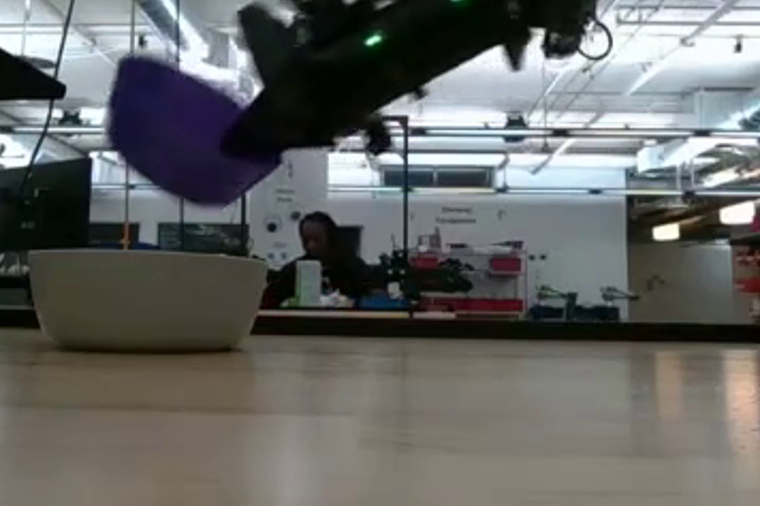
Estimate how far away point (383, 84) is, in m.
0.45
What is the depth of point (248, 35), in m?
0.40
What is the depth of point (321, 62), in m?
0.45
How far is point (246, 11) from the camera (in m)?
0.40
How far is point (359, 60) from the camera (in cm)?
44.2
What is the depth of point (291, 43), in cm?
39.0
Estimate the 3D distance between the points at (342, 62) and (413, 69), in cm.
4.5
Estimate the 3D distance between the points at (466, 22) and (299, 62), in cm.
11.0
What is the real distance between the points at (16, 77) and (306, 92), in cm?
20.9
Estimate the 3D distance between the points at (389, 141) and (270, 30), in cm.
17.6
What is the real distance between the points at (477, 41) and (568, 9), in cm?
6.0
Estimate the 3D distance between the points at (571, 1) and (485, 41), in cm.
5.5
